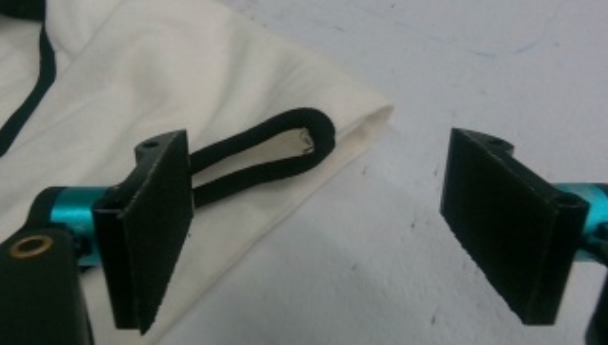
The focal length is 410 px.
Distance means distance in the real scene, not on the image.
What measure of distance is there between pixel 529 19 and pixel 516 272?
201 mm

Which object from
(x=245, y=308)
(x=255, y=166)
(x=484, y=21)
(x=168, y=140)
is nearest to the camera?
(x=168, y=140)

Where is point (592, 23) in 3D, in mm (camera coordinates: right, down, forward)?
(157, -81, 231)

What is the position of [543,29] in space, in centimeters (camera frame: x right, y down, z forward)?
(12.8, -7.7, 22.6)

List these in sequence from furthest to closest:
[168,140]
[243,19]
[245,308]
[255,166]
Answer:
[243,19], [255,166], [245,308], [168,140]

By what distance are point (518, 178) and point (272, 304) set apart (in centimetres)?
8.5

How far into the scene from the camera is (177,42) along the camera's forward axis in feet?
0.609

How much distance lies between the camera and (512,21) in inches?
9.01

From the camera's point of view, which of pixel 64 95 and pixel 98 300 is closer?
pixel 98 300

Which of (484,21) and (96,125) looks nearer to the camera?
(96,125)

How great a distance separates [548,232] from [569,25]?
0.684 ft

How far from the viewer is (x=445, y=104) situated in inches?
7.50

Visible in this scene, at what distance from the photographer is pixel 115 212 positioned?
0.214ft

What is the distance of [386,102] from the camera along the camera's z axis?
0.176m

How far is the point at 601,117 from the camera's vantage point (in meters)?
0.190

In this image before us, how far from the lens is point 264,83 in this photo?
0.178m

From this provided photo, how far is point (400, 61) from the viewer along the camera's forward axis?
206 mm

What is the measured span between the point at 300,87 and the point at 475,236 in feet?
0.333

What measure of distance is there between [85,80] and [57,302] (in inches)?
5.88

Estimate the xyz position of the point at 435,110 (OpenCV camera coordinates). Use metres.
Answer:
(0.059, -0.028, 0.188)

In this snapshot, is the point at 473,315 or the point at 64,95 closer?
the point at 473,315

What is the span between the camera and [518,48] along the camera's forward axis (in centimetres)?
21.6

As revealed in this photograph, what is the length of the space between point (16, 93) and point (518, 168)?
0.653 ft
